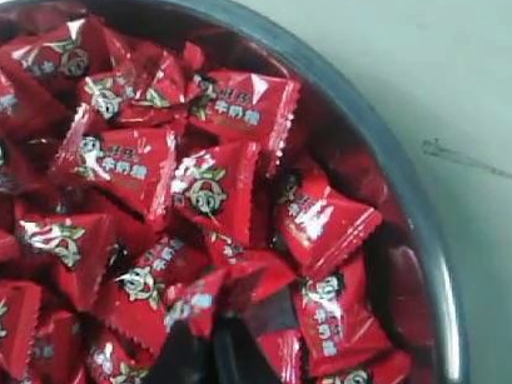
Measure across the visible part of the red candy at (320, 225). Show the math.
Real size ~ 2.8 cm
Edge pixels: (283, 192), (350, 252)
Size in pixels = sqrt((350 - 283)**2 + (252 - 192)**2) = 90 px
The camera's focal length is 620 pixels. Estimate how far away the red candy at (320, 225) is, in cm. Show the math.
Depth = focal length * real size / size in pixels = 620 * 2.8 / 90 = 19.3 cm
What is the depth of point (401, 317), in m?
0.186
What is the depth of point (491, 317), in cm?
19.7
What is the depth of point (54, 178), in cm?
20.5
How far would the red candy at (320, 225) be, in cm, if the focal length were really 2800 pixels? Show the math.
Depth = focal length * real size / size in pixels = 2800 * 2.8 / 90 = 87.1 cm
